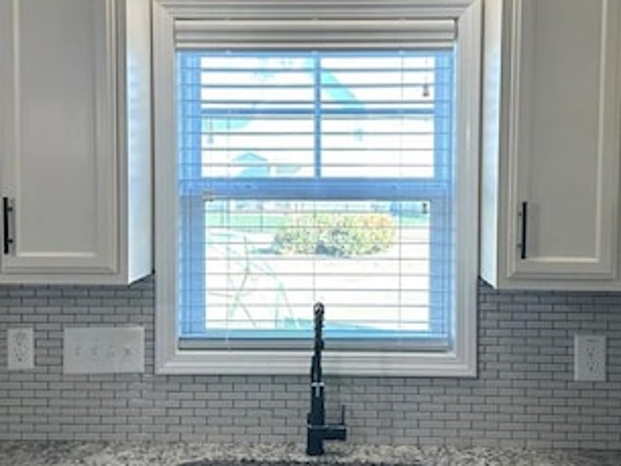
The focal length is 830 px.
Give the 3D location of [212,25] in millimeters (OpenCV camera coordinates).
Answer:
(-278, -594, 2353)

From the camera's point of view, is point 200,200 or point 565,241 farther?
point 200,200

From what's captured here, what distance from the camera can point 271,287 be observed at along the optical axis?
2.44 metres

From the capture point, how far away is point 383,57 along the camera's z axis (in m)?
2.37

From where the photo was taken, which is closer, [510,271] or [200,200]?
[510,271]

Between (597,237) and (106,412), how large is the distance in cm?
145

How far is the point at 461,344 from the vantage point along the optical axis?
2.38 metres

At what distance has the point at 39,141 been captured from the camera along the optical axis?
81.9 inches

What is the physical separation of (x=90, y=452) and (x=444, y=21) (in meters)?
1.56

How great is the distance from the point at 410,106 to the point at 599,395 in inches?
38.8

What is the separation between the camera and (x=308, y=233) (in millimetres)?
2427

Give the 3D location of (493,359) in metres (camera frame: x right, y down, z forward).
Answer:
(0.53, 0.36, 2.37)

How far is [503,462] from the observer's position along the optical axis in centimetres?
222

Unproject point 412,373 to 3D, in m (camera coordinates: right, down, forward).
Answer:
(0.29, 0.40, 2.38)

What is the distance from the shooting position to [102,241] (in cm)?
210

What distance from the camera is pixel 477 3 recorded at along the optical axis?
229cm

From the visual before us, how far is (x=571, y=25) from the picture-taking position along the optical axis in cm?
200

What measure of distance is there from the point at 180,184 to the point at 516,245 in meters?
0.98

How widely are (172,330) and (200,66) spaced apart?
30.4 inches

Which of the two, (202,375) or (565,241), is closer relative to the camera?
(565,241)

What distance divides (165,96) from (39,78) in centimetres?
39
